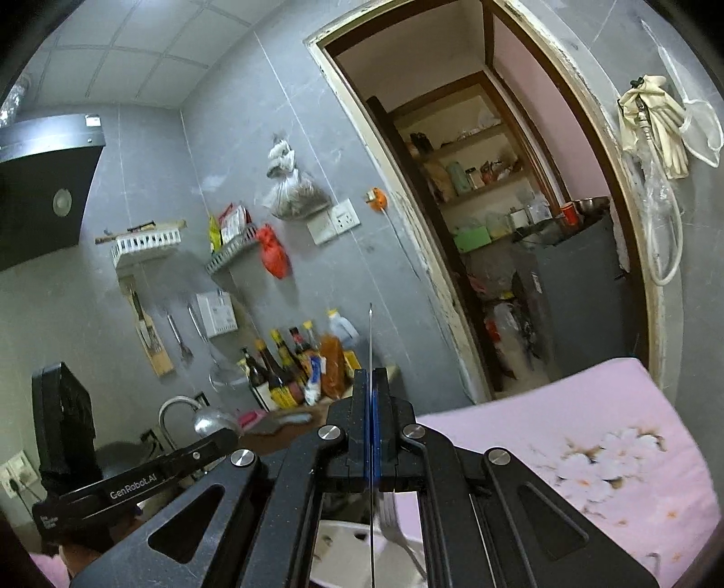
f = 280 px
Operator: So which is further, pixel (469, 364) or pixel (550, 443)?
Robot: Pixel (469, 364).
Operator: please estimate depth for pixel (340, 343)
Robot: 85.7 centimetres.
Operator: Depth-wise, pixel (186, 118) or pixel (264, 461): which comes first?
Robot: Pixel (264, 461).
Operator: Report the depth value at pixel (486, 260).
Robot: 185.4 centimetres.
